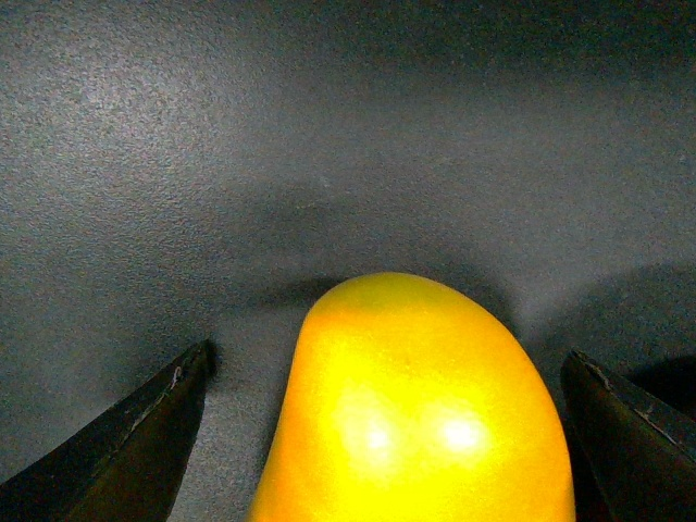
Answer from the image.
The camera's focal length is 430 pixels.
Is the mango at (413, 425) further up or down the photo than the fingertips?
Down.
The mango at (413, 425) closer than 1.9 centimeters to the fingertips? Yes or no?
No.
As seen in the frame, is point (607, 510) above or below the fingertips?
Below.
